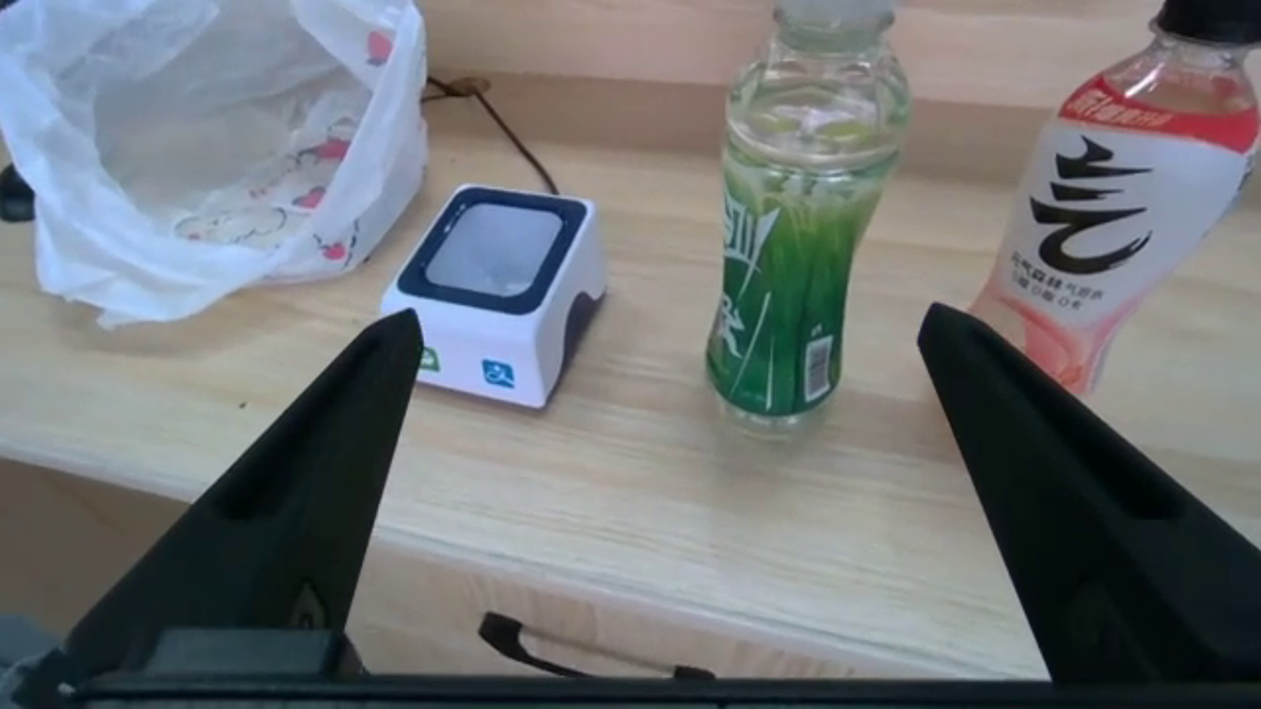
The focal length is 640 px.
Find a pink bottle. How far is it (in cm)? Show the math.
Position in the image: (1104, 195)
Opposite edges: (1046, 123), (1200, 239)
Apparent size = sqrt((1200 - 1046)^2 + (239 - 123)^2) = 193 px
Real size ≈ 6.7 cm
Depth = focal length * real size / apparent size = 640 * 6.7 / 193 = 22.2 cm
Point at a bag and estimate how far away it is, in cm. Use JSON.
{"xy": [199, 138], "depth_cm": 61.8}
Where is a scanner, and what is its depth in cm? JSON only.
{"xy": [493, 286], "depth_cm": 36.7}
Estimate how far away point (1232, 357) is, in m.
0.385
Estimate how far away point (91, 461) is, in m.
0.388
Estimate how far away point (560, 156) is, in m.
0.579
